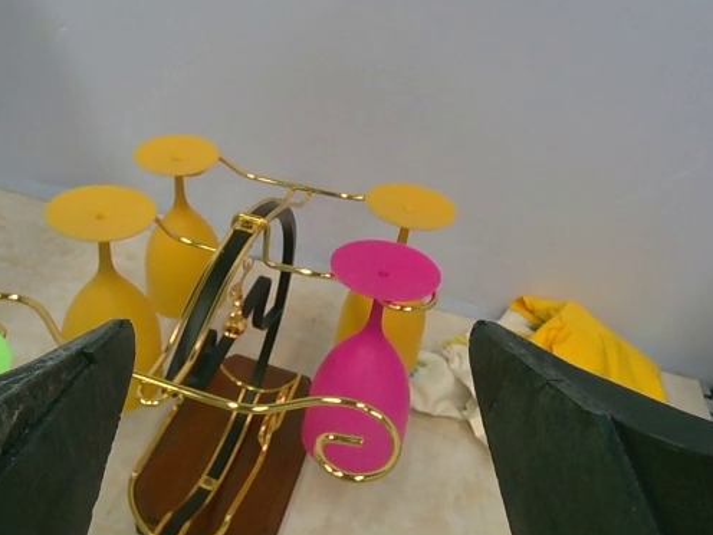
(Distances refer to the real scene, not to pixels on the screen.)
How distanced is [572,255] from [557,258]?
19 millimetres

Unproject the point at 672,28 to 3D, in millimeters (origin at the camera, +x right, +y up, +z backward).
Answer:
(302, 230, -552)

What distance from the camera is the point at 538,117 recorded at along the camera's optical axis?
62.8 cm

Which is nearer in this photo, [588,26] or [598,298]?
[588,26]

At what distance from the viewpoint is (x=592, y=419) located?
0.291 ft

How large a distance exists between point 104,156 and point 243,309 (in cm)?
49.7

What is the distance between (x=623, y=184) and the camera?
0.65 metres

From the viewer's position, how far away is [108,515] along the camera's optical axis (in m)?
0.48

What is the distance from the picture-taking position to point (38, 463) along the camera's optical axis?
94 millimetres

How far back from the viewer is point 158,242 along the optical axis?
521 mm

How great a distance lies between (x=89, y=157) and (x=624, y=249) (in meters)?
0.73

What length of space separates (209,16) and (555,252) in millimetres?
506

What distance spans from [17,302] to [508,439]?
0.67 m

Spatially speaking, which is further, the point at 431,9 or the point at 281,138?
the point at 281,138

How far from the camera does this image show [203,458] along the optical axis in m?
0.52

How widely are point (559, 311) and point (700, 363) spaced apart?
0.25 m

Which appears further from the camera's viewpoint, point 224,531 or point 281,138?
point 281,138

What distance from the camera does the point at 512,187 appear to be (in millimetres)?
683

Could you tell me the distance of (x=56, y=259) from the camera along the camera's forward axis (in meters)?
0.72

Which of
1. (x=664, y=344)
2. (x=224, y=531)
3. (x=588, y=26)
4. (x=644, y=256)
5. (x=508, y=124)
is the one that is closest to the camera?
(x=224, y=531)

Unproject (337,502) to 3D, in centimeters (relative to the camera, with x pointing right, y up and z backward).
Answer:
(-1.9, -22.1, -53.4)

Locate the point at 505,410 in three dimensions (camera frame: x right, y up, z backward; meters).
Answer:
(0.032, -0.031, -0.126)

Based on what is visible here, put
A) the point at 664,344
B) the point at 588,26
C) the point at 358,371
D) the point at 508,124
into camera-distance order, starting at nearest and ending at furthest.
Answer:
the point at 358,371 < the point at 588,26 < the point at 508,124 < the point at 664,344
